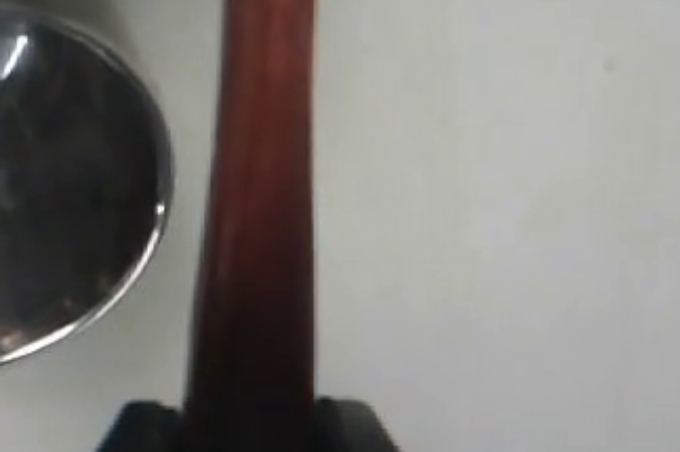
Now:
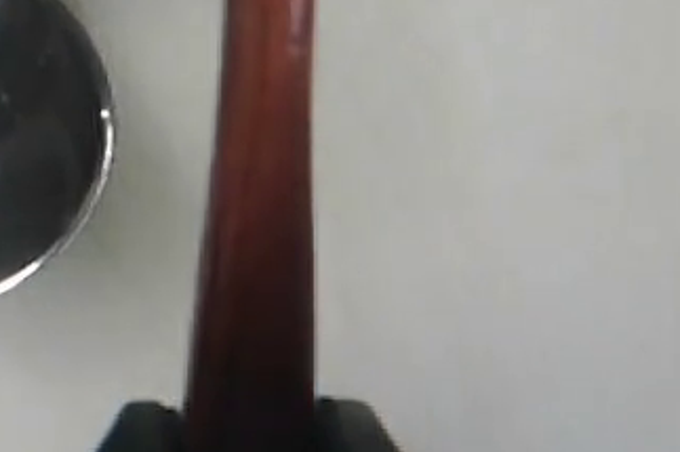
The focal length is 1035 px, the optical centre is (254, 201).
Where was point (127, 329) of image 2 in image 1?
[107, 354]
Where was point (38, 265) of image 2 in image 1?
[73, 328]
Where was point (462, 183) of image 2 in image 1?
[447, 241]
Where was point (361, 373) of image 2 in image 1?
hidden
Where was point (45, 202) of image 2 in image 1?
[80, 263]
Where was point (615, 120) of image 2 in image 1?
[598, 194]
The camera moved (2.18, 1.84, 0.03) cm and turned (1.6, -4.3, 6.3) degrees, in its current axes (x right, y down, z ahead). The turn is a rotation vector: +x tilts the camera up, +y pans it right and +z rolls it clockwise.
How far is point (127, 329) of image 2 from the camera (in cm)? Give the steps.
Same point in image 1: (107, 354)
Lens distortion: small
Corrected for the turn = (107, 354) rotated by (-1.6, 4.3, -6.3) degrees = (204, 393)
Shift in x = 204 − 127 = 77 px
Pixels from centre = 204 − 254 = -50 px
Depth = (focal length × move right − pixels from centre × move ahead) / shift = (1035 × 2.18 − (-50) × 0.03) / 77 = (2256.3 − (-1.5)) / 77 = 2257.8 / 77 = 29.3 cm
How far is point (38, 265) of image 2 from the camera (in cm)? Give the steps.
Same point in image 1: (73, 328)
Lens distortion: small
Corrected for the turn = (73, 328) rotated by (-1.6, 4.3, -6.3) degrees = (168, 371)
Shift in x = 168 − 38 = 130 px
Pixels from centre = 168 − 254 = -86 px
Depth = (focal length × move right − pixels from centre × move ahead) / shift = (1035 × 2.18 − (-86) × 0.03) / 130 = (2256.3 − (-2.58)) / 130 = 2258.88 / 130 = 17.4 cm
